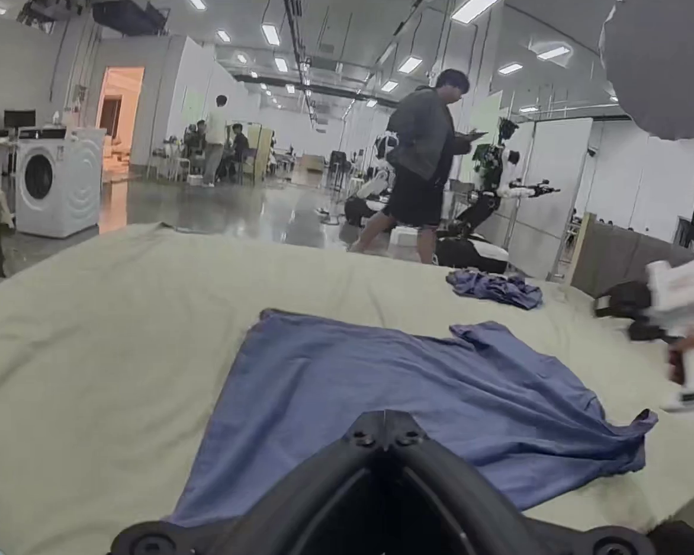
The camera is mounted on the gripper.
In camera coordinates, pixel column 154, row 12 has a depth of 4.680 m.
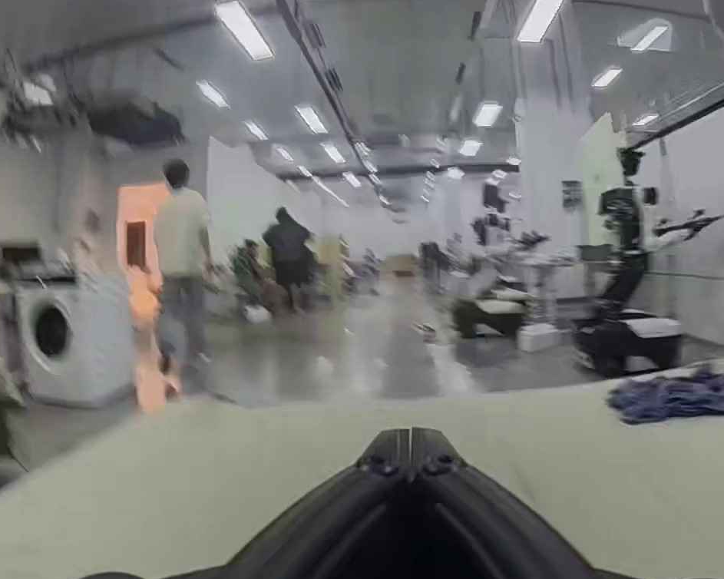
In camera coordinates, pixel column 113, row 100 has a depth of 5.628 m.
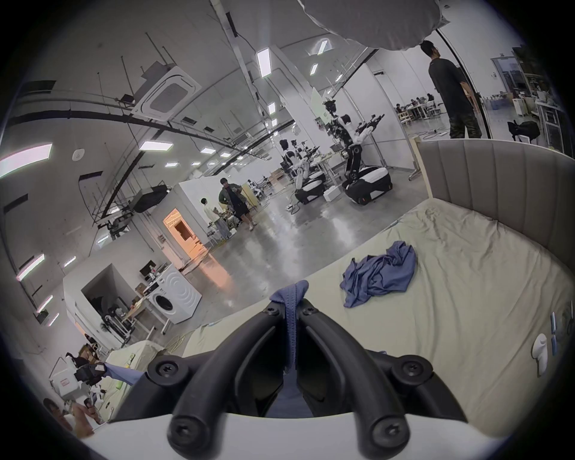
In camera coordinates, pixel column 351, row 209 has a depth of 2.407 m.
